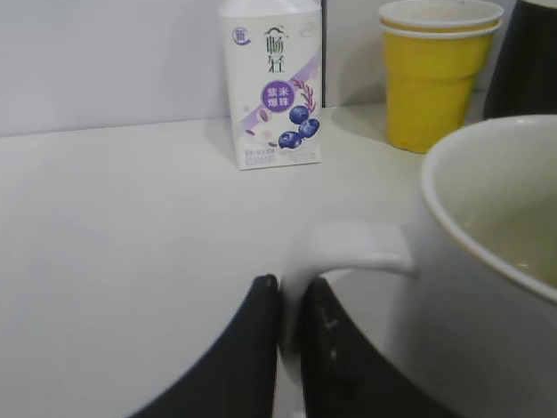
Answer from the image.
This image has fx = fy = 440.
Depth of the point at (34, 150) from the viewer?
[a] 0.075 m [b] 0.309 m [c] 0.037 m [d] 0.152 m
[b] 0.309 m
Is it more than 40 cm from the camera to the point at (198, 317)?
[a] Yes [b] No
[b] No
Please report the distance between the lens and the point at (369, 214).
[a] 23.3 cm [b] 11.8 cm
[a] 23.3 cm
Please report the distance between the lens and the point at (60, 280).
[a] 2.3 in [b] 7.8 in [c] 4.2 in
[b] 7.8 in
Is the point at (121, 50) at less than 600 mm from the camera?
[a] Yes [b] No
[a] Yes
